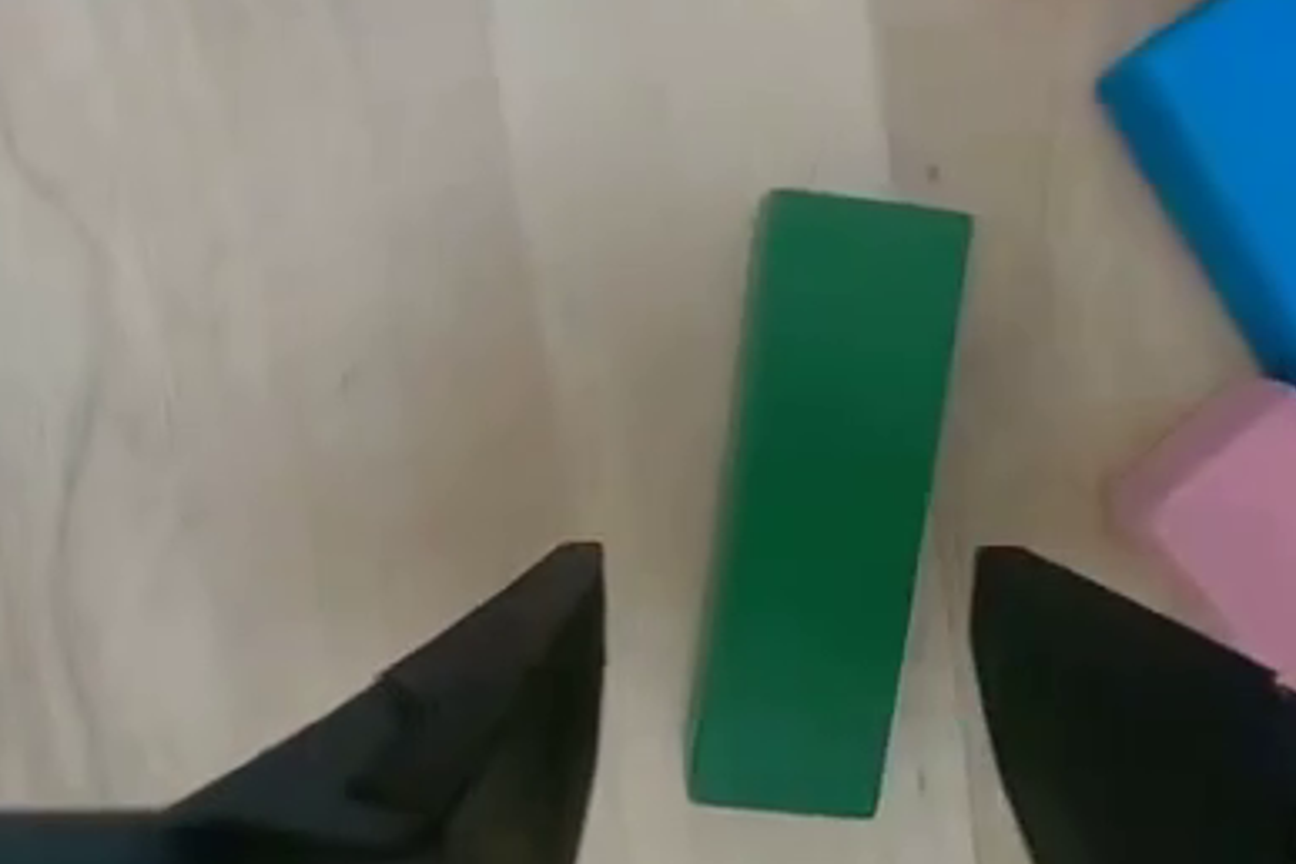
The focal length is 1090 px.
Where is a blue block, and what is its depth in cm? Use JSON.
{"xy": [1247, 98], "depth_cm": 12.3}
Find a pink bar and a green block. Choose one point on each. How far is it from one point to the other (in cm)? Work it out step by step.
Pink bar: pixel (1247, 500), depth ≈ 13.0 cm
Green block: pixel (862, 262), depth ≈ 11.6 cm
Gap across the image ≈ 5.5 cm
Depth gap = 13.0 − 11.6 = 1.4 cm
Distance = √(gap across the image² + depth gap²) = √(5.5² + 1.4²) = 5.7 cm
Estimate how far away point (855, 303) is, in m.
0.117
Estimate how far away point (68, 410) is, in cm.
13.1
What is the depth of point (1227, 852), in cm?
6.7
